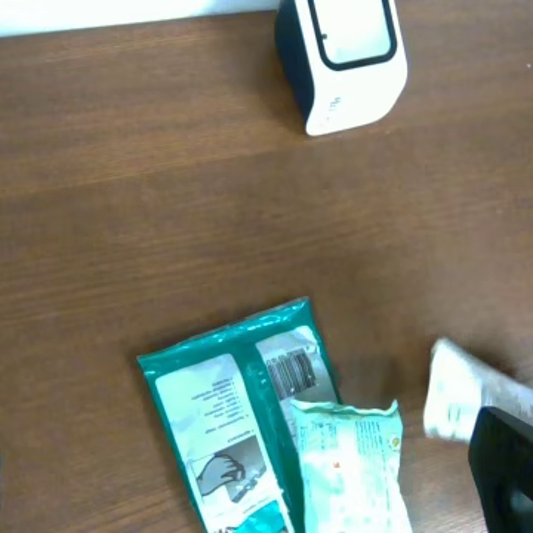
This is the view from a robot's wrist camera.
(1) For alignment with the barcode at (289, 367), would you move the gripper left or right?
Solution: right
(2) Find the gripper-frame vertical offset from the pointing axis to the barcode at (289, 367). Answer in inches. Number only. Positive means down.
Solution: 6.2
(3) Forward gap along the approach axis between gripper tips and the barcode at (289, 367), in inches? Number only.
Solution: 8.9
